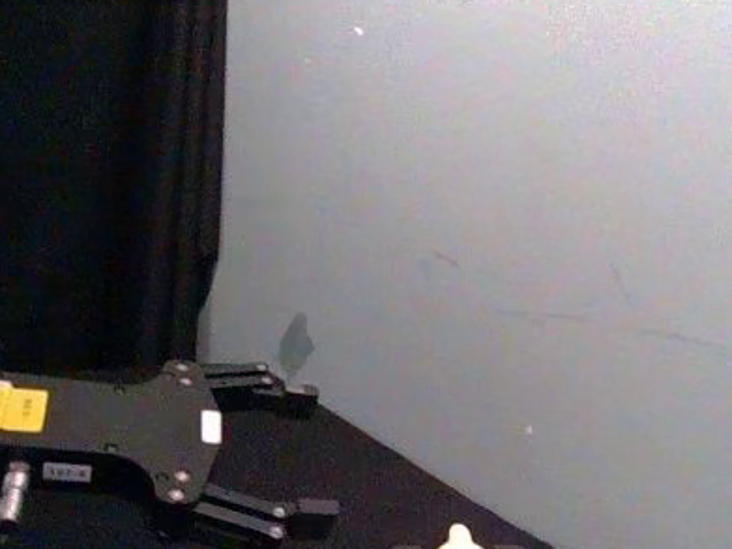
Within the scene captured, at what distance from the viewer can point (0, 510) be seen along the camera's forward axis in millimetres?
271

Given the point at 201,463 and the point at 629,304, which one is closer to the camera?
the point at 201,463

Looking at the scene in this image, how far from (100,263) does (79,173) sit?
0.361 feet

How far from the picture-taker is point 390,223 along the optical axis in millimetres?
678

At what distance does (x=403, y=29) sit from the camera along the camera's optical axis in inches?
26.17

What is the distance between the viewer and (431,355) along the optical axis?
63.1cm

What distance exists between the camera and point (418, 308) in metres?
0.65

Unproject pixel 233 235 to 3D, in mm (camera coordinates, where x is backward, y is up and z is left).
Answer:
(-923, 46, 161)

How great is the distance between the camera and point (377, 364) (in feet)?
2.27

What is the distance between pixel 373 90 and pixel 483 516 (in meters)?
0.39

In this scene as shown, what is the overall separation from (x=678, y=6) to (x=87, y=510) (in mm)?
506

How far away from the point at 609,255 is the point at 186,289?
0.60 m

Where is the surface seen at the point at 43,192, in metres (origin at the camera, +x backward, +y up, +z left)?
(-0.896, 0.094, 0.373)

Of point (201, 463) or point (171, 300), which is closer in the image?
point (201, 463)

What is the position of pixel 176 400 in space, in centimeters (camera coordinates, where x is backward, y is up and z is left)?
(-33.2, -5.6, 8.4)

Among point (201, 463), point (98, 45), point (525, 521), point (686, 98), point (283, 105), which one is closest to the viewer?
point (201, 463)

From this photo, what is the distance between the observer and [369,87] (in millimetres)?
704

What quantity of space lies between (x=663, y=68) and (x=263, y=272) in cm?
52.2

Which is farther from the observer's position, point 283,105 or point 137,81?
point 137,81

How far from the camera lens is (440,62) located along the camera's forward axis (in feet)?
2.05

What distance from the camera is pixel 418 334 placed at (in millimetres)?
645

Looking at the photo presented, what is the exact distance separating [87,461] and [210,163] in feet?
2.20

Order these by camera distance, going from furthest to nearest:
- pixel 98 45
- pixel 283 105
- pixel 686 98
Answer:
pixel 98 45
pixel 283 105
pixel 686 98
